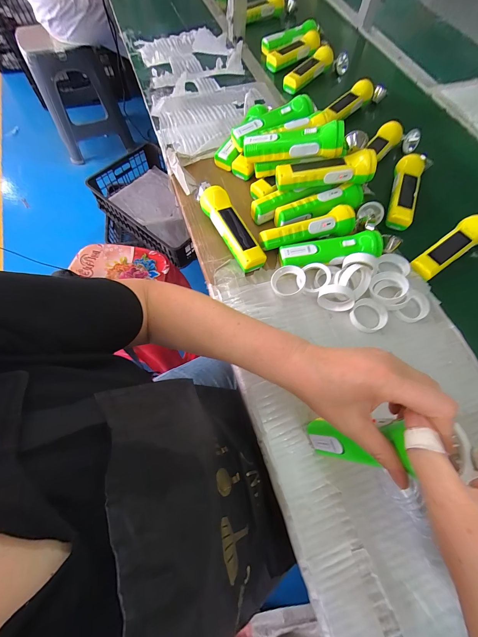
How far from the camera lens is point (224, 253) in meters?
0.463

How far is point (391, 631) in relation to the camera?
0.900 ft

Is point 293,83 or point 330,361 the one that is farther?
point 293,83

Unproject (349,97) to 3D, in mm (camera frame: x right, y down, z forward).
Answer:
(230, -462, 562)

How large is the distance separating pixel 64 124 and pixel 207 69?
84.9cm

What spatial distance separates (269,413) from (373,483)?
0.147 metres

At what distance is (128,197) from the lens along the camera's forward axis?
1.197 metres

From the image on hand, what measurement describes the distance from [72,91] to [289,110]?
1264 millimetres

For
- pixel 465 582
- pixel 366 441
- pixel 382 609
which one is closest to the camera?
pixel 465 582

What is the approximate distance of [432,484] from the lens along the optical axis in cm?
17.4

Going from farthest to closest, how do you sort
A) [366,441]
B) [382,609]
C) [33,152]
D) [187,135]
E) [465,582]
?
[33,152] → [187,135] → [382,609] → [366,441] → [465,582]

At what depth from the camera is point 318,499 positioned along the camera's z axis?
0.320m

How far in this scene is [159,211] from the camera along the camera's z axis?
47.11 inches

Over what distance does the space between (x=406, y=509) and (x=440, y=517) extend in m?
0.193

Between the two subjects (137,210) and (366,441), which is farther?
(137,210)

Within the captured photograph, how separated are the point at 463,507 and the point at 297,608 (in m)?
0.722

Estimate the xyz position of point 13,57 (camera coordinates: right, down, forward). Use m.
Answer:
(-0.889, -1.028, 1.060)

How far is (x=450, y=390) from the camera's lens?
1.199 ft

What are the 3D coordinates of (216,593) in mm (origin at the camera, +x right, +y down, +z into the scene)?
(-16, 196, 191)

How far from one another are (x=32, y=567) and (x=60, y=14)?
46.40 inches

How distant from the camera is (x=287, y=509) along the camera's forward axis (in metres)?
0.320

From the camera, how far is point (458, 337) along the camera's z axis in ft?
1.291

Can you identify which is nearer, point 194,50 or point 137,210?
point 194,50
